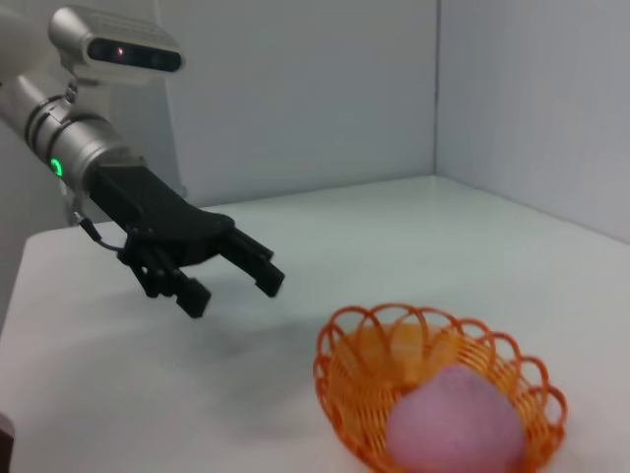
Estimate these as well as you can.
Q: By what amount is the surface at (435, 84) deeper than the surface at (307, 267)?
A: ~29.5 cm.
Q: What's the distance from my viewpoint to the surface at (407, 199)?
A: ~83.0 cm.
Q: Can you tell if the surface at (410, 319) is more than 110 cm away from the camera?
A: No.
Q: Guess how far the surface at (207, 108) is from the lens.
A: ~81.1 cm.
